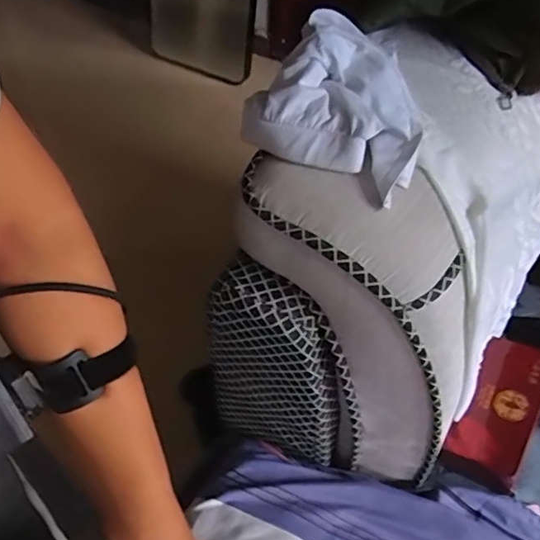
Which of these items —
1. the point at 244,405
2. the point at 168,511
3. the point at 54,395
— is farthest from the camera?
the point at 244,405

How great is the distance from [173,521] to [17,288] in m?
0.196

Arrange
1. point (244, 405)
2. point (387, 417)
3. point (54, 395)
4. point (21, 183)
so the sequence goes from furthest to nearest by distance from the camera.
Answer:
1. point (244, 405)
2. point (387, 417)
3. point (54, 395)
4. point (21, 183)

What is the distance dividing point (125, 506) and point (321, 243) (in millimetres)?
308

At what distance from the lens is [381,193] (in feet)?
1.897

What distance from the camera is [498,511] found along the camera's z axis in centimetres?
78.4

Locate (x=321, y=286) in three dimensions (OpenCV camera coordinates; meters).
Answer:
(0.056, 0.018, 0.615)

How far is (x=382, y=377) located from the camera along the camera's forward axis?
2.164 ft

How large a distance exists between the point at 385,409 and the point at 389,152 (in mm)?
312

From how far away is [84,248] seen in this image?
0.349 metres

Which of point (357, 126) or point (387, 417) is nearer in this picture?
point (357, 126)

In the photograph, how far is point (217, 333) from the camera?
0.713 m

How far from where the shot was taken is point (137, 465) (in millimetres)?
380

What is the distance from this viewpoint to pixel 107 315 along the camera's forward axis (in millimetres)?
366

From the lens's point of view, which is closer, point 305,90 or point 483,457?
point 305,90

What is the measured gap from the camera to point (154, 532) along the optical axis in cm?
38.3

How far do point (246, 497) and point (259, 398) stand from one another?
0.455 feet

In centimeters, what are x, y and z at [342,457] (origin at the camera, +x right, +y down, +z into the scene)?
(10.6, 27.5, 82.9)

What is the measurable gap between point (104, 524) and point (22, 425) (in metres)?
0.100

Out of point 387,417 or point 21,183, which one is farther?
point 387,417

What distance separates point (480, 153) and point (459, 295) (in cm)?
19.3

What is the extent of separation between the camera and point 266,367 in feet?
2.358

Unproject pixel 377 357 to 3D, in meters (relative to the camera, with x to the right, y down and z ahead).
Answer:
(0.122, 0.099, 0.639)
